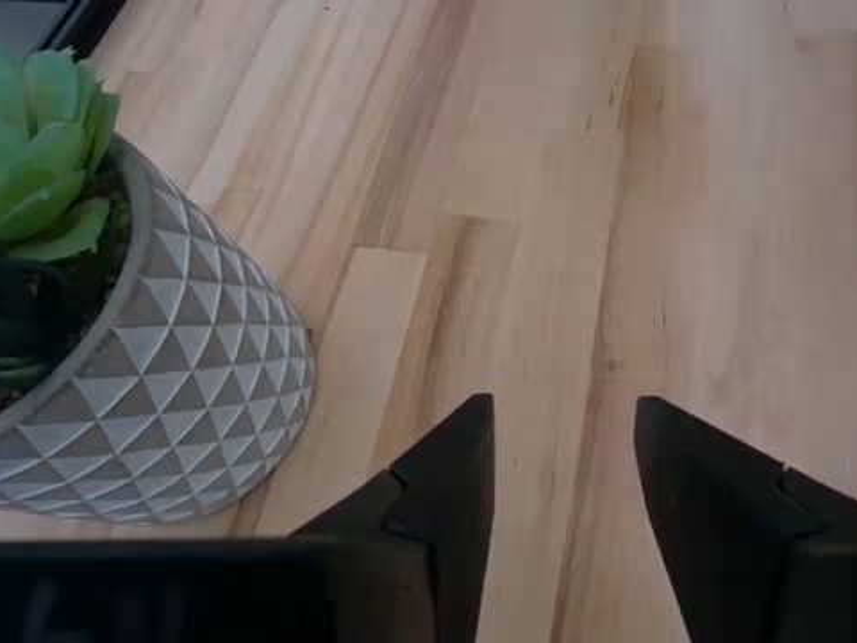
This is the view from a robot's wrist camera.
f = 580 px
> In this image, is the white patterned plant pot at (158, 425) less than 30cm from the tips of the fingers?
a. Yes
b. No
a.
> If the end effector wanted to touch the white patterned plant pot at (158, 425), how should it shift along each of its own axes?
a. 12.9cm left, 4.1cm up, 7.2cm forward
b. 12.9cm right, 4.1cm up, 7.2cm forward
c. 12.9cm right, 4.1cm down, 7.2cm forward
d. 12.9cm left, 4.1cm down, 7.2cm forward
d.
